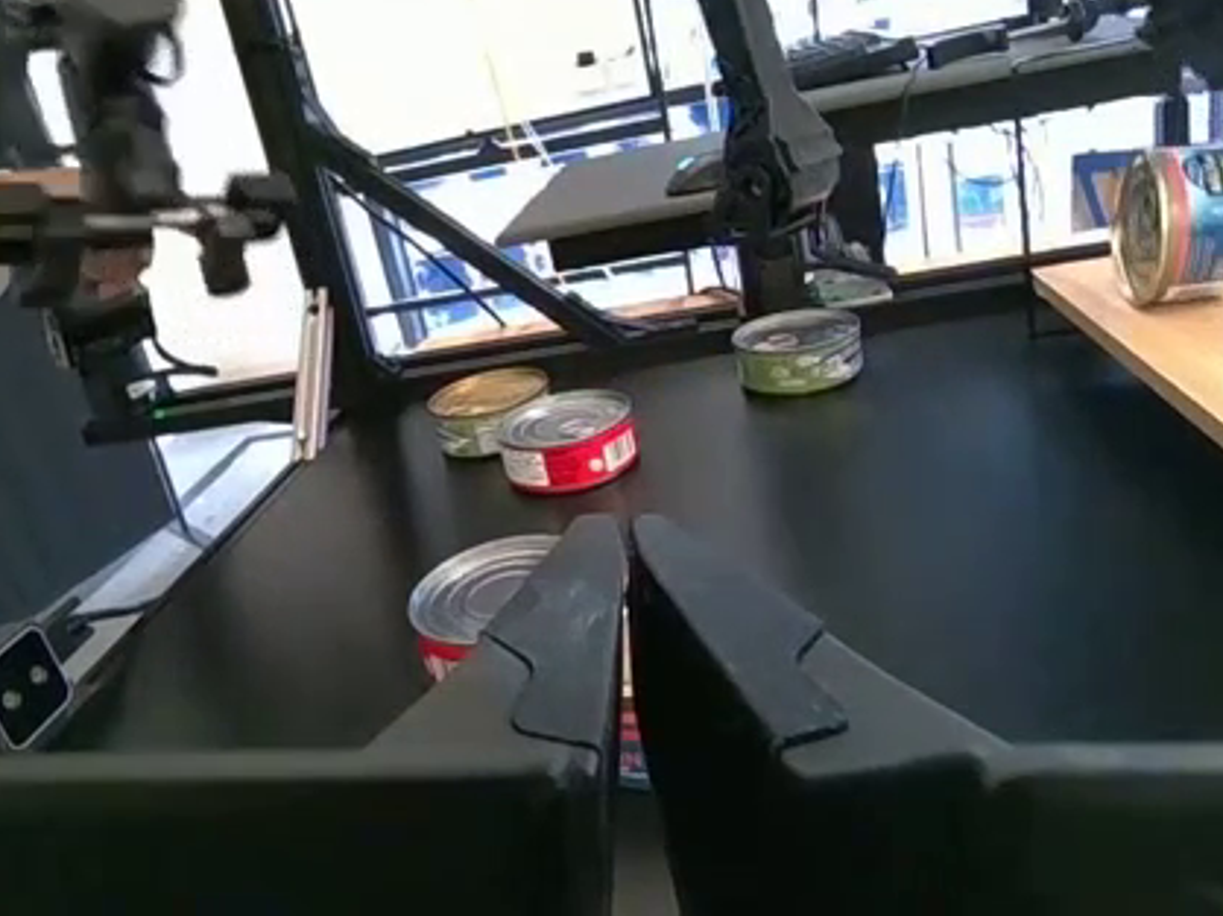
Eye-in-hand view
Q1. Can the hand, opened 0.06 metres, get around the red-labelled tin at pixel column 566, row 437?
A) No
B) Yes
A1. A) No

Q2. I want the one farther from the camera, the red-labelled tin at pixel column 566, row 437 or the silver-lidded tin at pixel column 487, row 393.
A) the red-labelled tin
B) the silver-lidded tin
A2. B) the silver-lidded tin

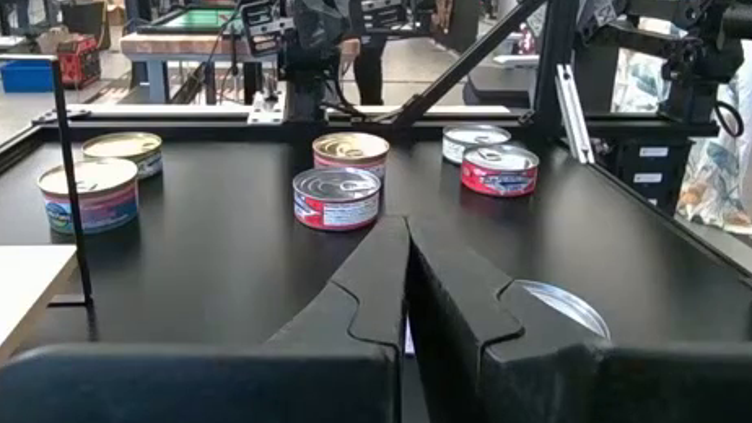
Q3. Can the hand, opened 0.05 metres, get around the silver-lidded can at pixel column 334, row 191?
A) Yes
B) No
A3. B) No

